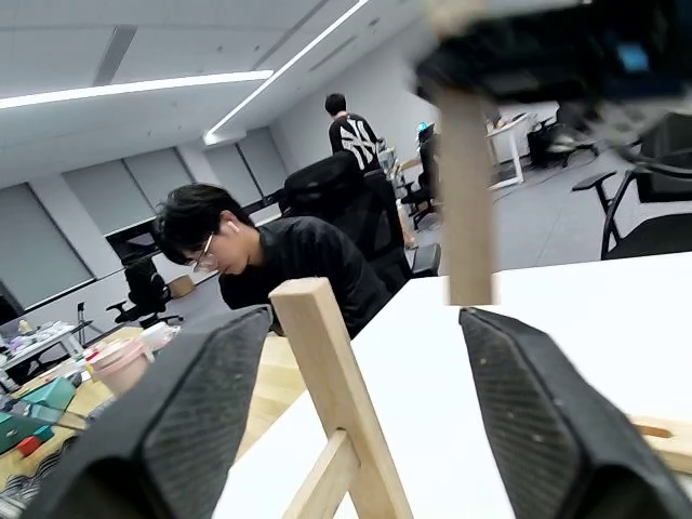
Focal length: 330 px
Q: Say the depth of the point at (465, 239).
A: 14.9 centimetres
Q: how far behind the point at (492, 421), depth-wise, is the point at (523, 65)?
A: 4.2 centimetres
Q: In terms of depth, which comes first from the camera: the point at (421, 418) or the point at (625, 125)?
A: the point at (625, 125)
